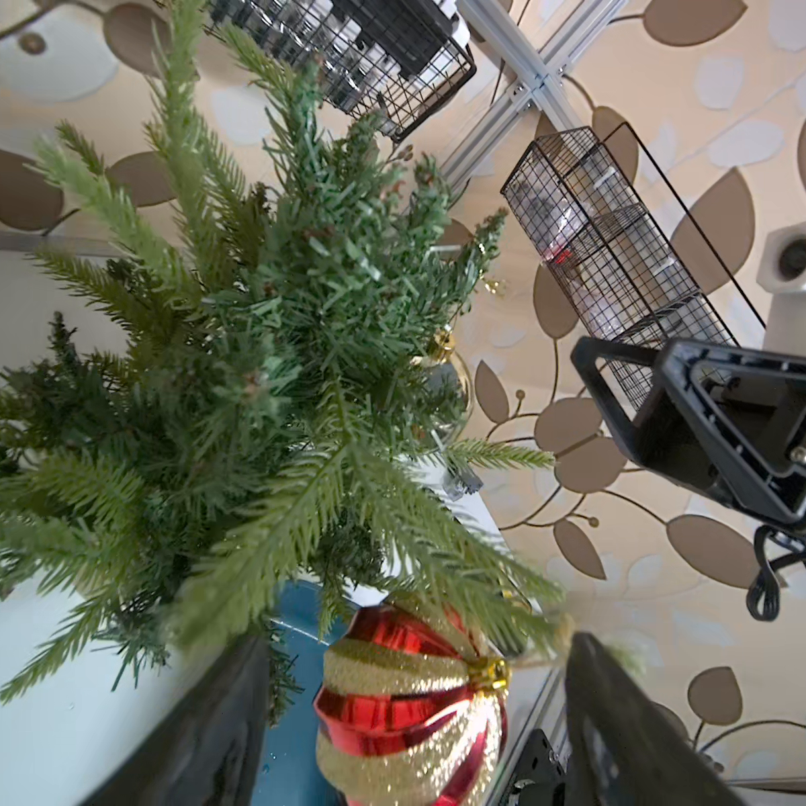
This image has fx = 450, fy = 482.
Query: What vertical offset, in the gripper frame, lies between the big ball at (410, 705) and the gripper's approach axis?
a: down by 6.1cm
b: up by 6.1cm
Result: a: down by 6.1cm
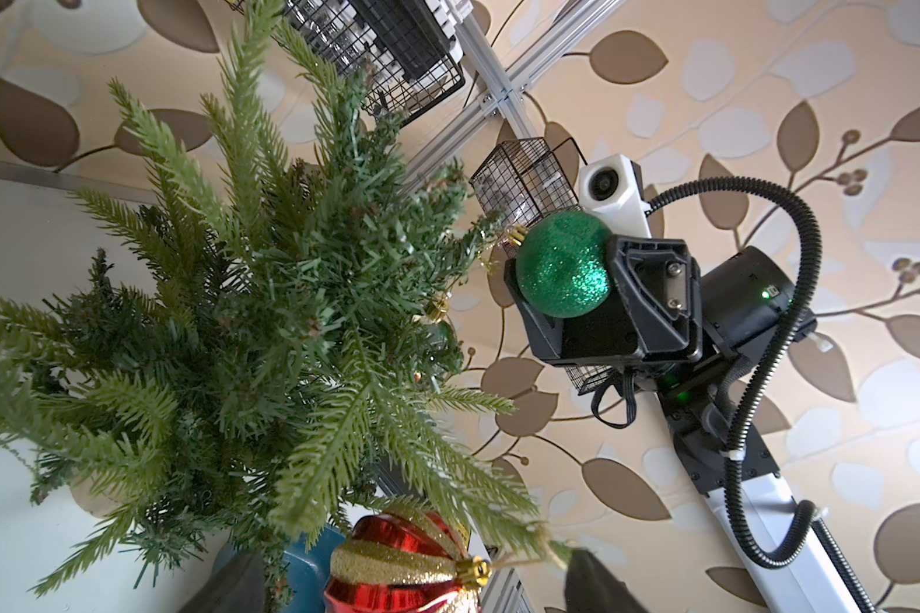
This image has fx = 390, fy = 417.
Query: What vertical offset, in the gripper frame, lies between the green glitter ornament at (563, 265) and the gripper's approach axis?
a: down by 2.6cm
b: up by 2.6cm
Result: b: up by 2.6cm
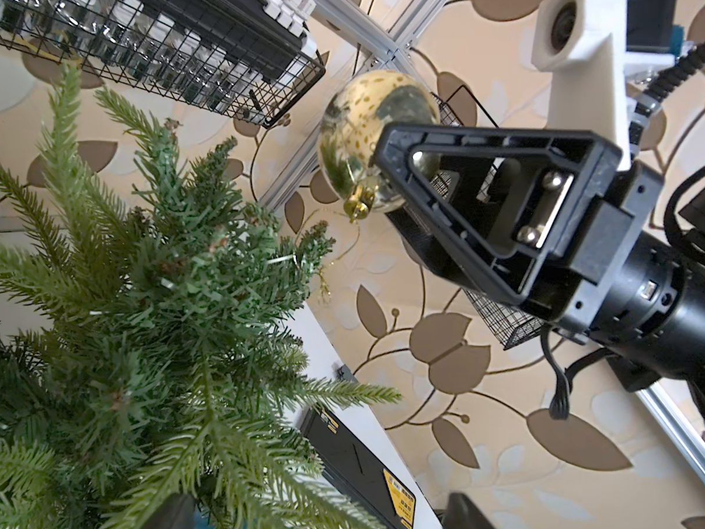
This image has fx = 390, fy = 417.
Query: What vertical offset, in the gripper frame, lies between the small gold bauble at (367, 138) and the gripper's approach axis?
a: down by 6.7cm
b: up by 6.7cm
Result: b: up by 6.7cm
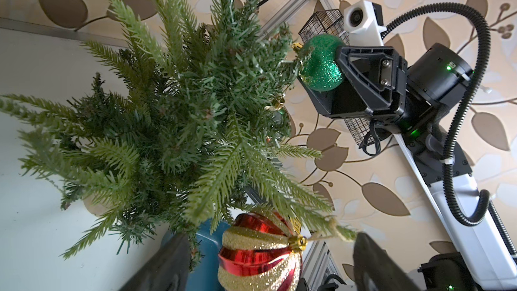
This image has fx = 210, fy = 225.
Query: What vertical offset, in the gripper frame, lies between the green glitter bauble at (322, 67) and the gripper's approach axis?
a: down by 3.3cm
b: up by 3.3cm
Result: b: up by 3.3cm
